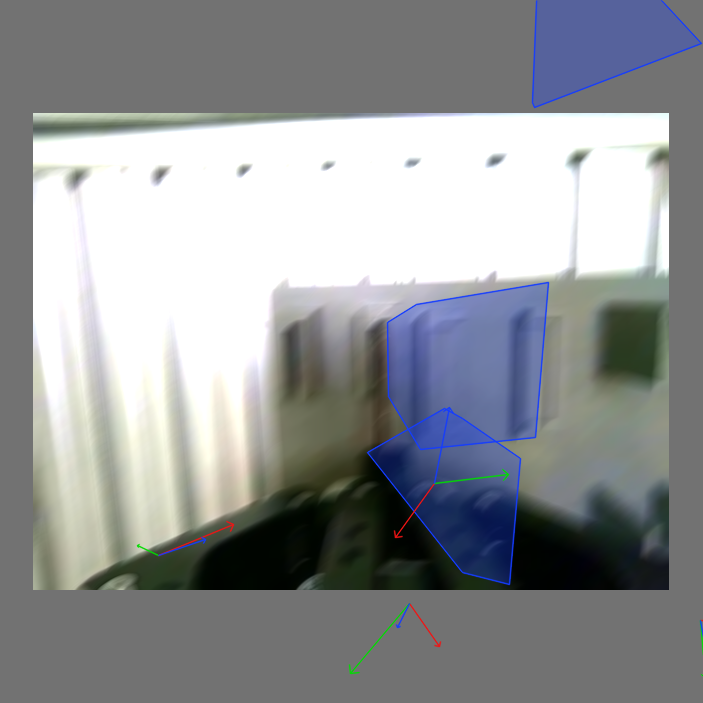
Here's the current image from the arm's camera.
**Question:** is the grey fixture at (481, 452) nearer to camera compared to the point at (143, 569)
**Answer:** no

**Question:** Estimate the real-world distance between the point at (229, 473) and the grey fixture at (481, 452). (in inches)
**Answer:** 5.1in

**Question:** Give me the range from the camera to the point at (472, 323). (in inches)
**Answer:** 7.3in

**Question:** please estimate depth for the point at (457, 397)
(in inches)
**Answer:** 7.2in

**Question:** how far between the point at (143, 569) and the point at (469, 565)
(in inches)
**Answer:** 2.5in

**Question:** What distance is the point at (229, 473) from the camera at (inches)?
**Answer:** 8.0in

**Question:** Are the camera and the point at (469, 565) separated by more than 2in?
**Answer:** yes

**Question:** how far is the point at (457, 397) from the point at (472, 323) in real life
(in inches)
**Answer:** 1.4in

